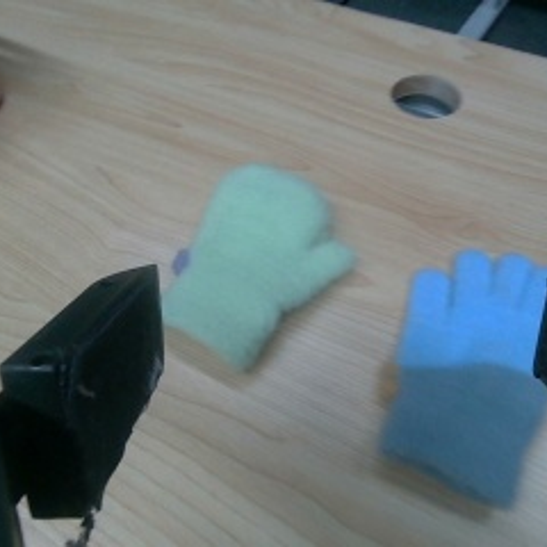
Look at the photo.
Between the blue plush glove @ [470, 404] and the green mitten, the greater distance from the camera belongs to the green mitten.
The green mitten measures 0.070 metres across.
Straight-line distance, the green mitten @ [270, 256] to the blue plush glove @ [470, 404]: 0.116 metres.
